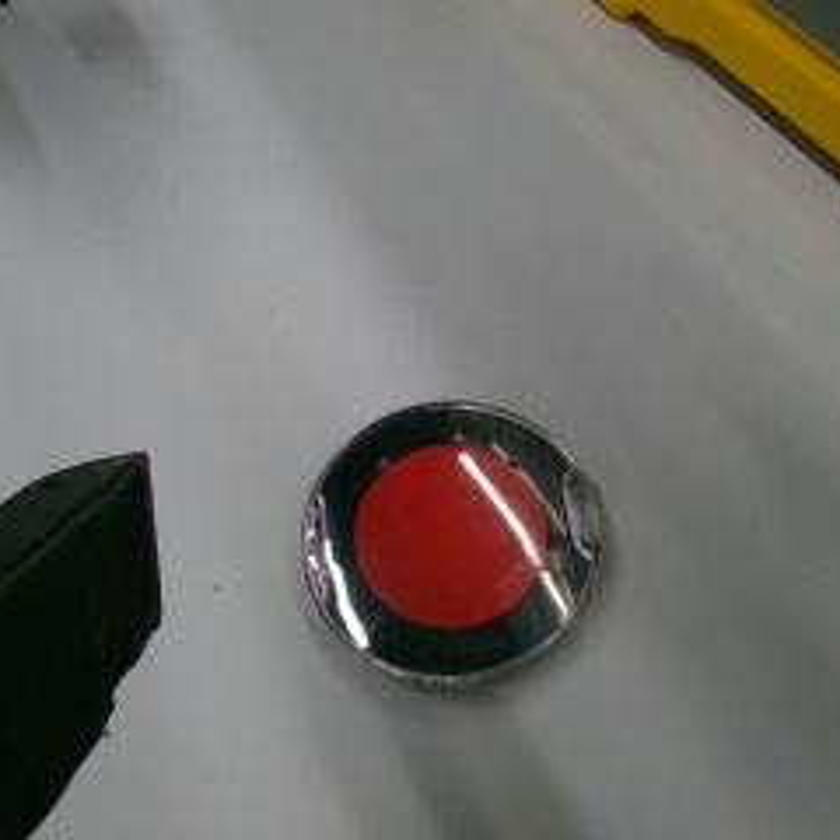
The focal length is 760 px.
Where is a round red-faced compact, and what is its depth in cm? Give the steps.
Position in the image: (453, 509)
Endpoints: (350, 643), (551, 442)
Size in the image = √((551 − 350)² + (643 − 442)²) = 284 px
Physical size ≈ 5.9 cm
Distance from the camera = focal length × physical size / size in the image = 760 × 5.9 / 284 = 15.8 cm
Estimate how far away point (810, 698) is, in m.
0.15
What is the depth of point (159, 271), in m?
0.21
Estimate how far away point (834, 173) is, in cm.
21.6
